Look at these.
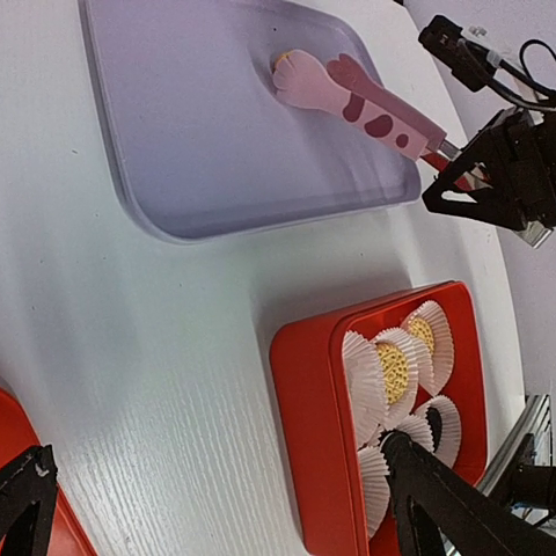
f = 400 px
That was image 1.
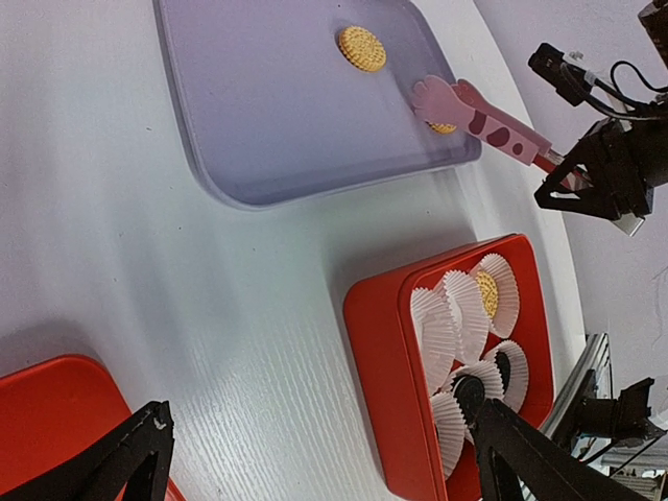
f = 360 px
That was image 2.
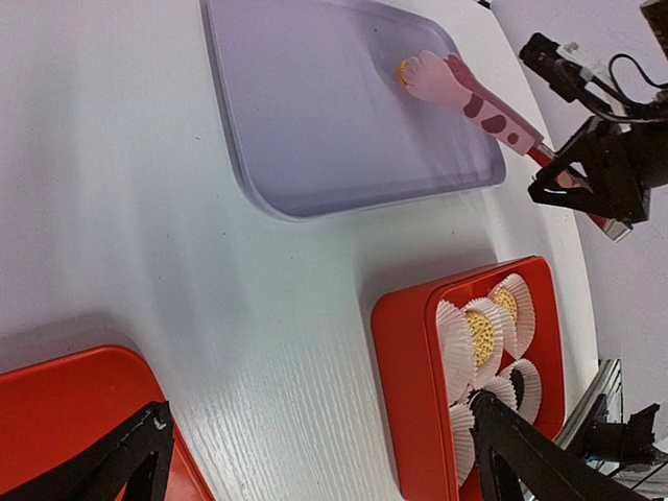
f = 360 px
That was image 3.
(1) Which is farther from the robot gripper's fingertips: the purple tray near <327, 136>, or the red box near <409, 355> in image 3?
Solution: the purple tray
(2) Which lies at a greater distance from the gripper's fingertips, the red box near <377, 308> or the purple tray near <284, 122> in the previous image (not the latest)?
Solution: the purple tray
